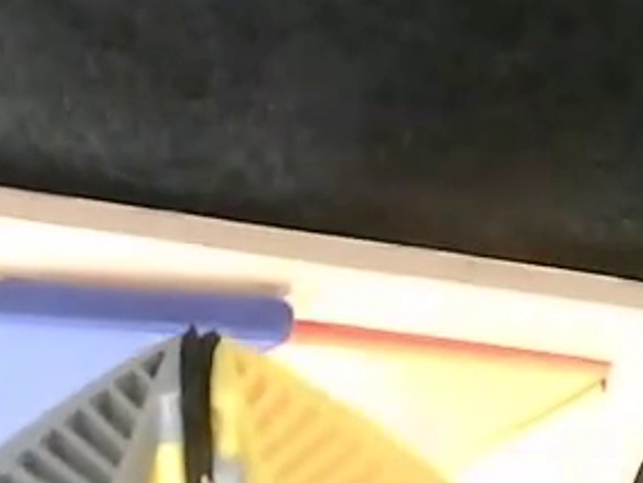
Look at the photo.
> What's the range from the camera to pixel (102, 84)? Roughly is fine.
12 cm.
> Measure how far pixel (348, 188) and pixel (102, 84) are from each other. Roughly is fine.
It's about 3 cm.
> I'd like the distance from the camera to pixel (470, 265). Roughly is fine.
Maybe 14 cm.
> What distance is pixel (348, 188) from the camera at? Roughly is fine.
Its depth is about 13 cm.
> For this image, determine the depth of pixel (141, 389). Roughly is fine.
The camera is 11 cm from pixel (141, 389).
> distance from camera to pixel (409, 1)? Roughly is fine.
About 12 cm from the camera.
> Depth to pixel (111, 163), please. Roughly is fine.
Somewhere near 13 cm.
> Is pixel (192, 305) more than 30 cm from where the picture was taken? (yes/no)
no
